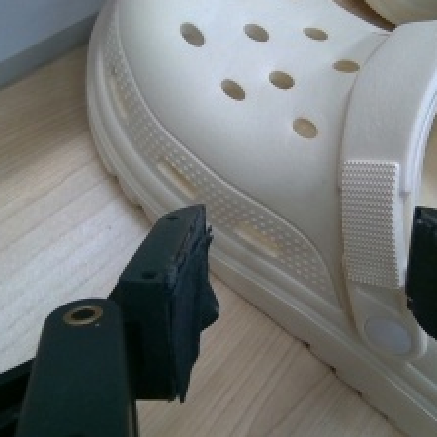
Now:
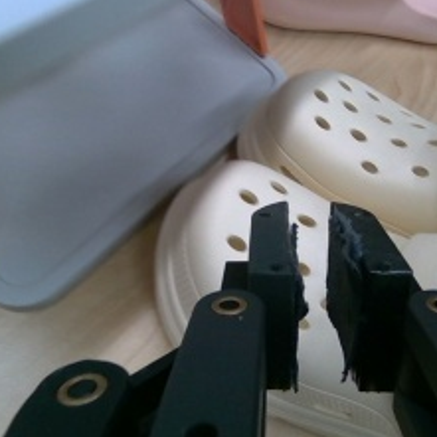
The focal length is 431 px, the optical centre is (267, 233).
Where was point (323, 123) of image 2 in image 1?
out of view
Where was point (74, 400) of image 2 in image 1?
on the gripper
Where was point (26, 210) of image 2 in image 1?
out of view
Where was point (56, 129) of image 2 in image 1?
out of view
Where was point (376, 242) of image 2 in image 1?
on the gripper
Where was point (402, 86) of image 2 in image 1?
out of view
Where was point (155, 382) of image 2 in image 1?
on the gripper
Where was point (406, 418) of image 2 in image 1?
on the gripper
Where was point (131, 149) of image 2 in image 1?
out of view
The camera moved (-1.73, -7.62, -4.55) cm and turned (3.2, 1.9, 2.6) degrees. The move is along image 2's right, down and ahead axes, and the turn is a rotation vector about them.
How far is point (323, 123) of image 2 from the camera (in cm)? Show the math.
In image 1: out of view, so can't triangulate
Estimated depth ≈ 24.3 cm
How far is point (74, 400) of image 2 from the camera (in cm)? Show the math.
In image 1: it moves with the camera, so can't triangulate
Estimated depth ≈ 5.7 cm
